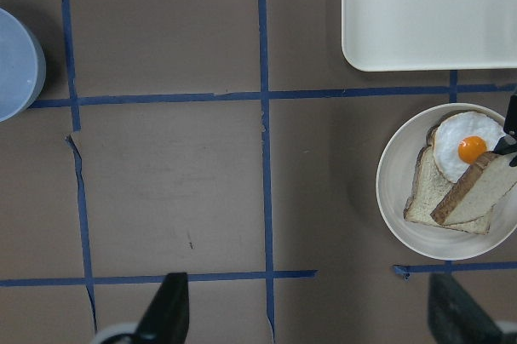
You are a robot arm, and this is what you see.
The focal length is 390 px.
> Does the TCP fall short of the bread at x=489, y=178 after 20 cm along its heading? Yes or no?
Yes
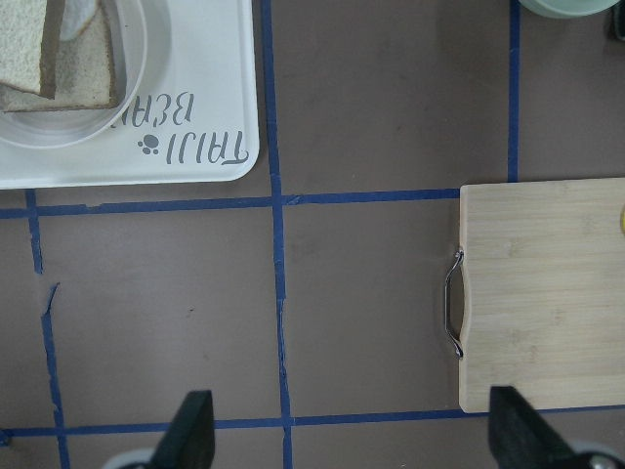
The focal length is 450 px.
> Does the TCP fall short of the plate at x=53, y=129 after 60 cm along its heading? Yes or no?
No
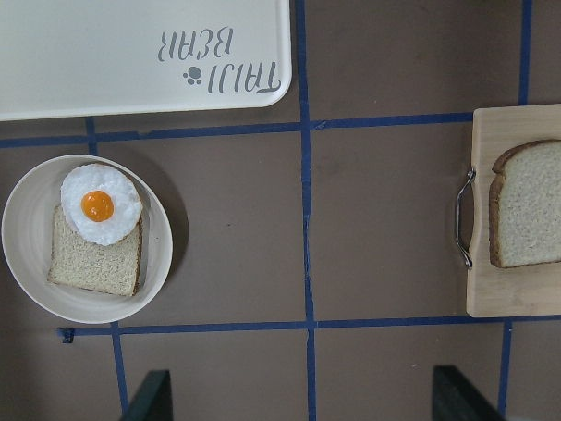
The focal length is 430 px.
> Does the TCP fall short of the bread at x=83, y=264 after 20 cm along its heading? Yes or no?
Yes
